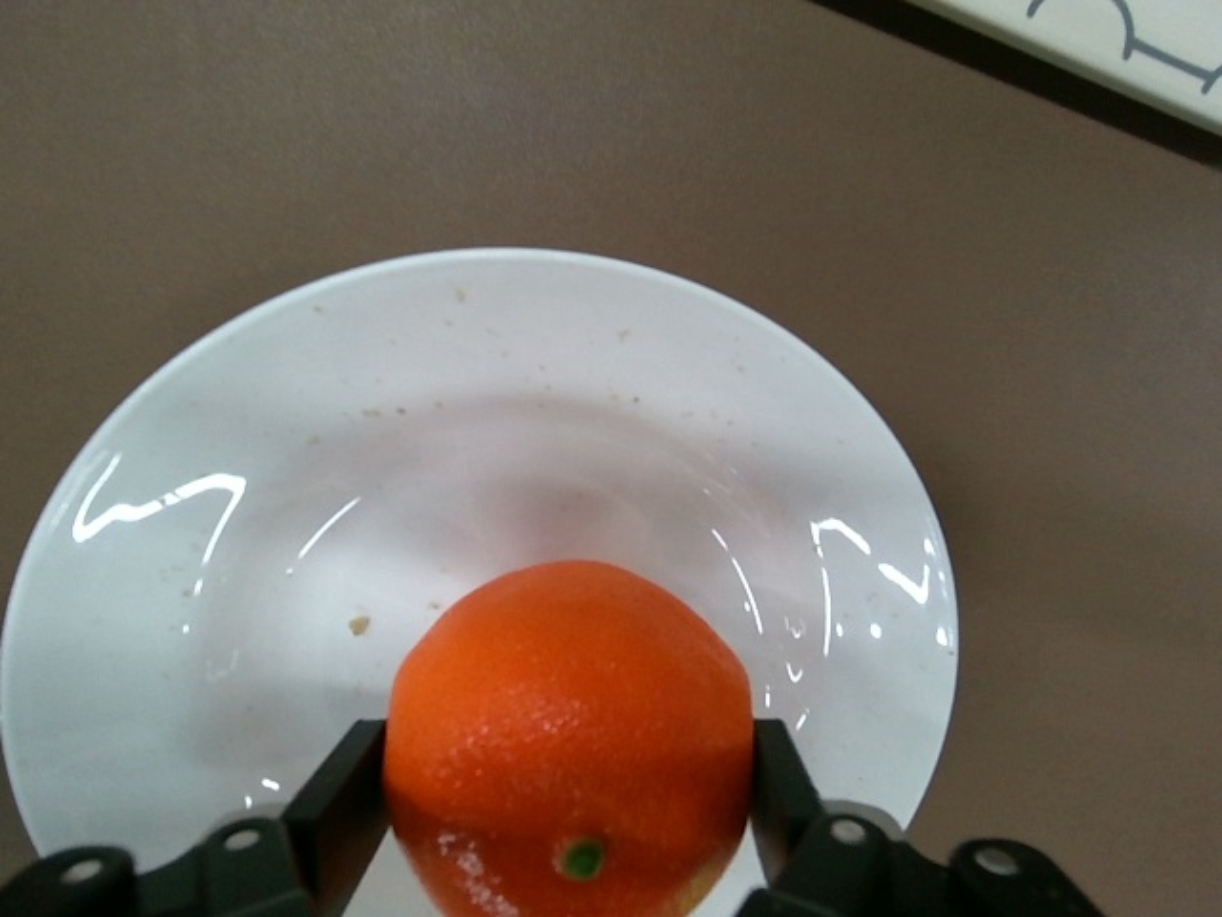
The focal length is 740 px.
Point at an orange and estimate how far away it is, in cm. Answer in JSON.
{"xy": [569, 736], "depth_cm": 12.2}
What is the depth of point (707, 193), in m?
0.186
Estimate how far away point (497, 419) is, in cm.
17.6
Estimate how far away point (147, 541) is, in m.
0.163
